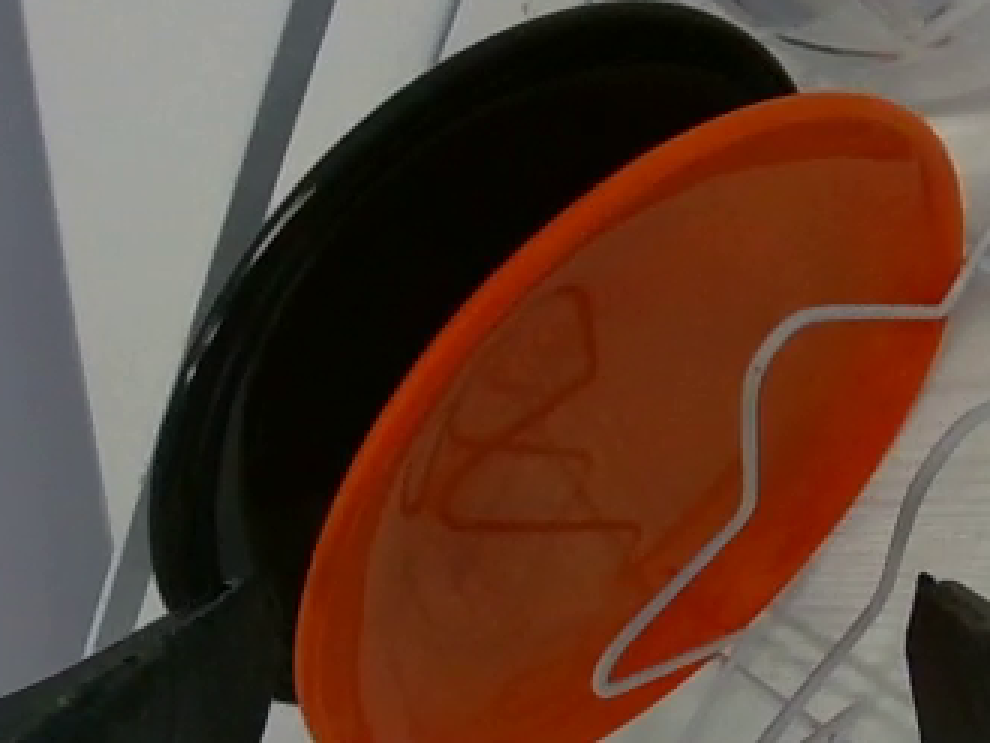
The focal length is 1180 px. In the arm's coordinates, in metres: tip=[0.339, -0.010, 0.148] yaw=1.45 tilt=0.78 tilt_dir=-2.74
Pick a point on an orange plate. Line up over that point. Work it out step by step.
Orange plate: at (552, 461)
Where the gripper would land: (851, 474)
Error right in the image ≈ -0.027 m
Error up in the image ≈ 0.015 m
Image right, in the arm's axes = (cos(yaw), sin(yaw)) = (cos(1.45), sin(1.45)) = (0.121, 0.993)
Image up, in the arm's axes = (-sin(yaw), cos(yaw)) = (-0.993, 0.121)
Move = error right × image right + error up × image up = -0.027 × (0.121, 0.993) + 0.015 × (-0.993, 0.121) = (-0.018, -0.025) m
New position = tip + move = (0.339, -0.010) + (-0.018, -0.025) = (0.321, -0.035) m
Length of the move = √((-0.018)² + (-0.025)²) = 0.031 m
Lined up already (within 0.02 m)? 0.031 ≥ 0.02, so no
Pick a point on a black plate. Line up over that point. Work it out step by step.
Black plate: at (398, 224)
Where the gripper would land: (851, 474)
Error right in the image ≈ -0.038 m
Error up in the image ≈ 0.053 m
Image right, in the arm's axes = (cos(yaw), sin(yaw)) = (cos(1.45), sin(1.45)) = (0.121, 0.993)
Image up, in the arm's axes = (-sin(yaw), cos(yaw)) = (-0.993, 0.121)
Move = error right × image right + error up × image up = -0.038 × (0.121, 0.993) + 0.053 × (-0.993, 0.121) = (-0.057, -0.031) m
New position = tip + move = (0.339, -0.010) + (-0.057, -0.031) = (0.282, -0.041) m
Length of the move = √((-0.057)² + (-0.031)²) = 0.065 m
Lined up already (within 0.02 m)? 0.065 ≥ 0.02, so no
